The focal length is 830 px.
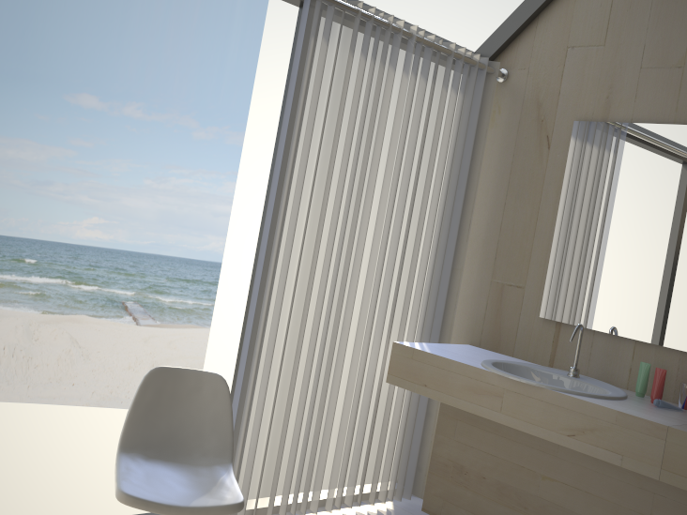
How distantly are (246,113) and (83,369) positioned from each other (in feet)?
16.0

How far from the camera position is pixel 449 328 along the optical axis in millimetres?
3904

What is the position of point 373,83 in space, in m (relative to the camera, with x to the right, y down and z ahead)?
(0.12, -0.71, 3.37)

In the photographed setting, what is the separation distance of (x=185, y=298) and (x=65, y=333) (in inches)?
76.5

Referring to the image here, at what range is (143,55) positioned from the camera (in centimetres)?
1293

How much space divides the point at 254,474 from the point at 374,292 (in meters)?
0.88

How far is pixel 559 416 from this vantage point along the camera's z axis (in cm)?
297

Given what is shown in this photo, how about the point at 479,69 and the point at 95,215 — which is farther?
the point at 95,215

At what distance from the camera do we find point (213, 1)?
43.7ft

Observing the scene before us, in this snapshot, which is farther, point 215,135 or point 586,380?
point 215,135

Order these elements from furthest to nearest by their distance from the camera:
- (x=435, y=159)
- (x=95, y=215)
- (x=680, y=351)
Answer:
(x=95, y=215) → (x=435, y=159) → (x=680, y=351)

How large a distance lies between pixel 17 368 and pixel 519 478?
1079cm

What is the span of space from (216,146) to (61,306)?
3.51m

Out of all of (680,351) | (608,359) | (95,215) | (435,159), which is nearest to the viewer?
(680,351)

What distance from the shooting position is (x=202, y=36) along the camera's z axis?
43.6 ft

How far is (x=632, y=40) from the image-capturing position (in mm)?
3473

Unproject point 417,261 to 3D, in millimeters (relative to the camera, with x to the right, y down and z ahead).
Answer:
(324, 15, 3662)

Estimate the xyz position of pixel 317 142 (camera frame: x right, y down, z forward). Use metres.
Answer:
(-0.10, -0.45, 3.19)

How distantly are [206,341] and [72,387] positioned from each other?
7.25 ft

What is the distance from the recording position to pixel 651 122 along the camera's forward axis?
3.38 meters

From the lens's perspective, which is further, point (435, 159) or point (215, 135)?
point (215, 135)

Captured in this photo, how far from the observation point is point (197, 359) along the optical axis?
45.5 feet

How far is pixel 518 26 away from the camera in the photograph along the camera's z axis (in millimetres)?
3832
